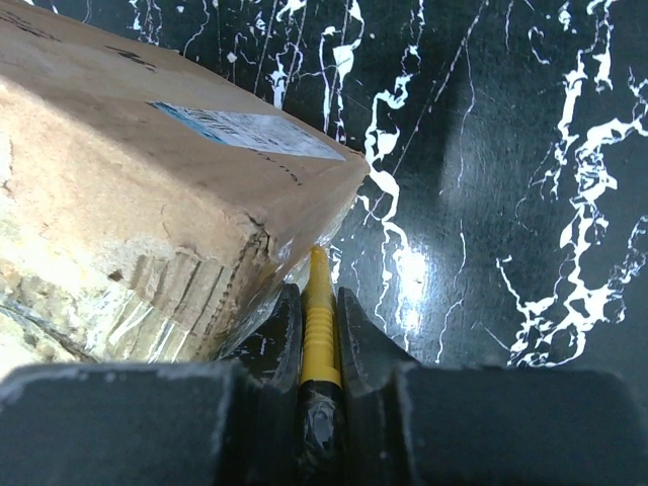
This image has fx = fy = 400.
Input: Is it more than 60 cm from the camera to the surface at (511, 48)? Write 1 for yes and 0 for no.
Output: 0
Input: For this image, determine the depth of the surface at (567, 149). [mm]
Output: 253 mm
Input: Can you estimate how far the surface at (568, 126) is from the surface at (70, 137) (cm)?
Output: 27.1 cm
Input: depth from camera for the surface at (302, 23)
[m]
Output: 0.263 m
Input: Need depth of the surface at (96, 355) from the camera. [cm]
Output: 9.4 cm
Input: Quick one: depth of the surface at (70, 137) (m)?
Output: 0.082 m
